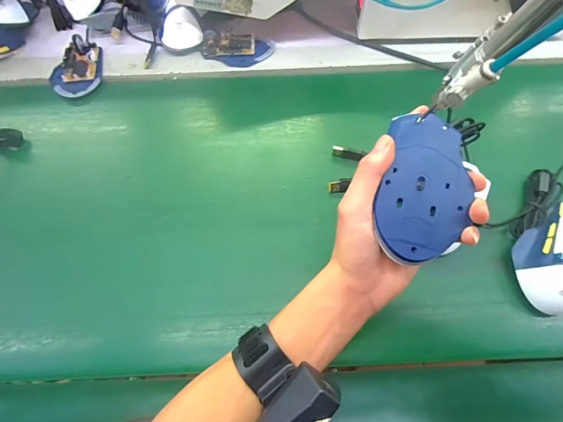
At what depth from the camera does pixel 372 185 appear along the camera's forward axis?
25.4 cm

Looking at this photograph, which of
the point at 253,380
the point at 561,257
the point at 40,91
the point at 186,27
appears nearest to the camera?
the point at 253,380

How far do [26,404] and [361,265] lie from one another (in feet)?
1.107

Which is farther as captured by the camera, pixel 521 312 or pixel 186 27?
pixel 186 27

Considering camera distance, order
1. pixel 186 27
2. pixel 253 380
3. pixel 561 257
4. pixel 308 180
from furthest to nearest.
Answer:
pixel 186 27, pixel 308 180, pixel 561 257, pixel 253 380

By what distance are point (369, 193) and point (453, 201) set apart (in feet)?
0.213

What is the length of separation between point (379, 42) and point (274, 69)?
0.175 m

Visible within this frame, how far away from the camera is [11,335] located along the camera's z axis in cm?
34.5

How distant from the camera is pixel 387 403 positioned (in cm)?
30.6

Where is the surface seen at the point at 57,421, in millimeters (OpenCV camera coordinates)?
(-204, 192, 304)

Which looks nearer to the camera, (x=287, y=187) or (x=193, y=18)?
(x=287, y=187)

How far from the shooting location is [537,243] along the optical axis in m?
0.351

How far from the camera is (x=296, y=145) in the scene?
1.479 feet

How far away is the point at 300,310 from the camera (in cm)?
27.0

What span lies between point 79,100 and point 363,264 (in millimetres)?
483

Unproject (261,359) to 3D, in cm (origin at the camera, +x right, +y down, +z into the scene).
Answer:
(-1.5, 11.2, 25.4)

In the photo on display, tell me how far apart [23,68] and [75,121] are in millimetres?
214

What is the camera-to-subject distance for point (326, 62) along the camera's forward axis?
1.744 feet

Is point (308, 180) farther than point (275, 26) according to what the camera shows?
No

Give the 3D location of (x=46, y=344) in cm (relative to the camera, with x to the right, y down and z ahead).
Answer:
(-23.8, 13.5, 33.9)

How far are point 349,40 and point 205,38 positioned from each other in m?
0.233

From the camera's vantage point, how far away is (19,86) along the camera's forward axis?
0.570 meters

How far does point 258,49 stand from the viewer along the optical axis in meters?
0.541
